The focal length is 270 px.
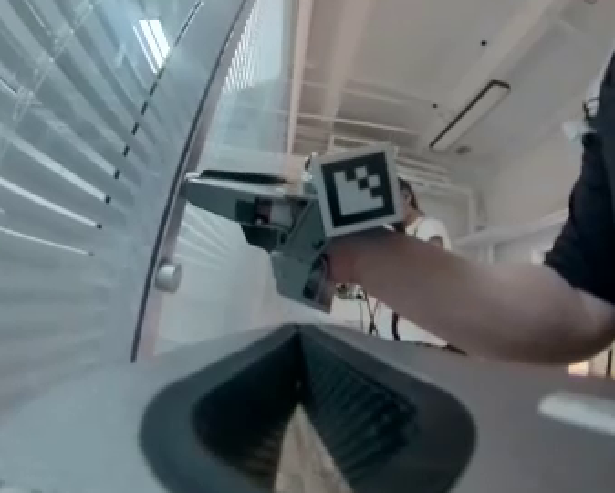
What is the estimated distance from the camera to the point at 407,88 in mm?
3037

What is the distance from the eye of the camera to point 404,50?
2.464 metres

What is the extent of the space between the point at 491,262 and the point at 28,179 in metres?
4.827

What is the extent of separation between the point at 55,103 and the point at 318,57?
3481mm

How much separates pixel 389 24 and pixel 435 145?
1.507 meters

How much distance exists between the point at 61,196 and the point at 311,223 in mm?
181

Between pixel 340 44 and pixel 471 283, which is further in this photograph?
pixel 340 44

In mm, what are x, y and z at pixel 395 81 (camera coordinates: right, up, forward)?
(1124, 1987, 2941)

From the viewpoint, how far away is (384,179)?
0.203 meters

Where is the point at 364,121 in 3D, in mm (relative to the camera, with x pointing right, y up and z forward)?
(878, 1844, 3810)

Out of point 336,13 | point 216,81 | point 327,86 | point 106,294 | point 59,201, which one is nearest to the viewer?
point 59,201

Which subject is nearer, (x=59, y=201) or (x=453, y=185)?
(x=59, y=201)

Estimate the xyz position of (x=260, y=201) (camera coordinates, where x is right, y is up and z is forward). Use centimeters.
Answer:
(-4.1, 3.8, 23.2)

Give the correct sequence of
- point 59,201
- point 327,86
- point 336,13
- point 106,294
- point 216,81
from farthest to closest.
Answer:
1. point 327,86
2. point 336,13
3. point 216,81
4. point 106,294
5. point 59,201

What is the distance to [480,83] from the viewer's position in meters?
2.422

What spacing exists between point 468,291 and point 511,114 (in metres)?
3.973

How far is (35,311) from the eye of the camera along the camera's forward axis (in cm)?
12.7

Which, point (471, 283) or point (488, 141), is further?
point (488, 141)

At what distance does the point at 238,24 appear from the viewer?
0.308 m

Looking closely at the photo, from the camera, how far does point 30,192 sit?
0.357 feet

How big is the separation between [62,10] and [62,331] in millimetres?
210

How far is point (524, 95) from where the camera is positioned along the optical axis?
2.504m

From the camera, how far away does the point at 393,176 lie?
20.2 cm
